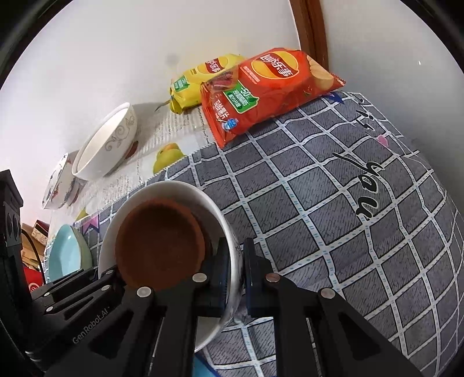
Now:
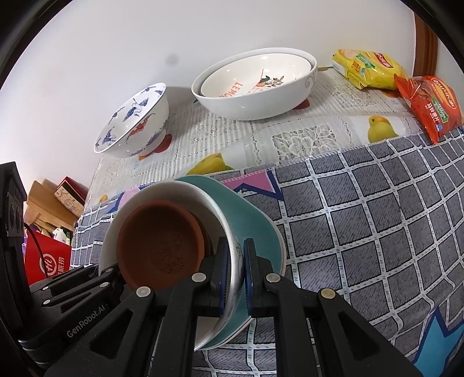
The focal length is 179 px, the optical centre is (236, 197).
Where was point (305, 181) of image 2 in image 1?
[107, 219]
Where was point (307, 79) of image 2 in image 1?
[107, 145]
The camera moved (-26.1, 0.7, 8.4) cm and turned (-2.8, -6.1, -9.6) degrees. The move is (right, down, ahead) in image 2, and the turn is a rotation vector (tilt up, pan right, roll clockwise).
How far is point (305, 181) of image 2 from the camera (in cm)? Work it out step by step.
In image 1: (107, 219)
Lens distortion: too large to triangulate
Depth by eye: about 17.7 cm
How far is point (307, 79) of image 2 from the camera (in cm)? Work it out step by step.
In image 1: (107, 145)
Lens distortion: too large to triangulate
Depth by eye: about 16.7 cm
